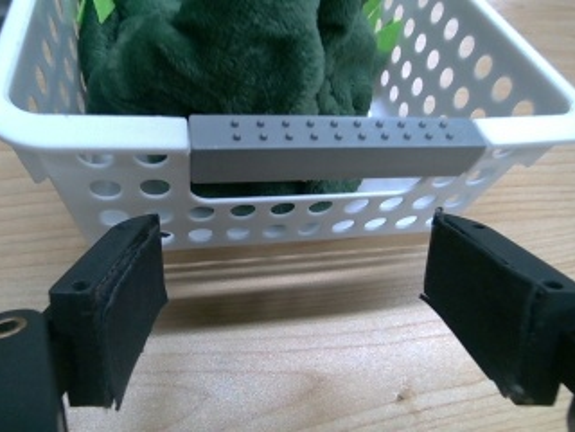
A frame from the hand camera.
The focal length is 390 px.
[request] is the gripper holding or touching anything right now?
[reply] nothing, it looks empty
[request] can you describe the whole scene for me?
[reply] a white basket with round holes and a grey handle sits on a light wood-grain surface, with a fuzzy dark green item and some bright green bits inside. two black gripper jaws are spread apart in the foreground, with a shadow on the wood between them.
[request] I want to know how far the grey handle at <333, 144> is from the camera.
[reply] I'd estimate 0.098 m.
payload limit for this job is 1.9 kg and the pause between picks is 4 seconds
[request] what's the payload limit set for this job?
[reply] the payload limit is 1.9 kg.
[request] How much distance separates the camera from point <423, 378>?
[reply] It's 0.144 m away.
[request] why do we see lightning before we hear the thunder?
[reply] light travels much faster than sound, so the flash reaches us first.
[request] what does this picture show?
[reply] a robot gripper's black jaws are open in front of a white plastic basket with something fuzzy and dark green inside, on a wooden surface.
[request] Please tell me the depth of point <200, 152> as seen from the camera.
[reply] It's about 0.089 m away.
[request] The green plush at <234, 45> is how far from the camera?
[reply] Around 0.104 m.
